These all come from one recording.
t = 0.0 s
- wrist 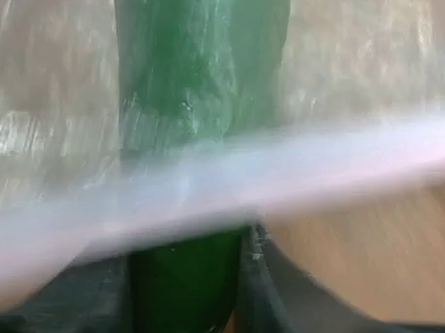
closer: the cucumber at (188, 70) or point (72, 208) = The cucumber at (188, 70).
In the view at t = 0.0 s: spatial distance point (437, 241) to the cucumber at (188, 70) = 10 centimetres.
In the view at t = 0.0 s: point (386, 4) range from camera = 16 centimetres.
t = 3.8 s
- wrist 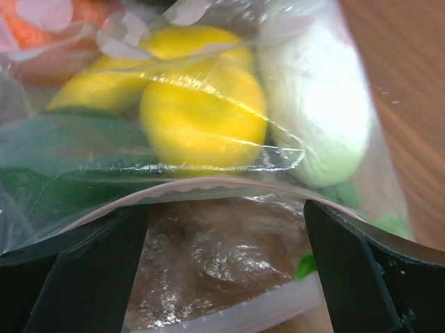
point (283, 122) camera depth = 15 centimetres.
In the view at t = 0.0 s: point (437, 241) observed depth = 16 centimetres.
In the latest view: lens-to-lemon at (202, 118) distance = 15 centimetres.
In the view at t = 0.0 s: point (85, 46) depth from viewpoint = 16 centimetres.
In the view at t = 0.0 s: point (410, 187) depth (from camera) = 16 centimetres.
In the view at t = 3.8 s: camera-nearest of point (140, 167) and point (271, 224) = Point (140, 167).
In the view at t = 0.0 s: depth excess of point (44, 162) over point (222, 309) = 3 centimetres.
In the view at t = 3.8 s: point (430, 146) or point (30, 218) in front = Point (30, 218).
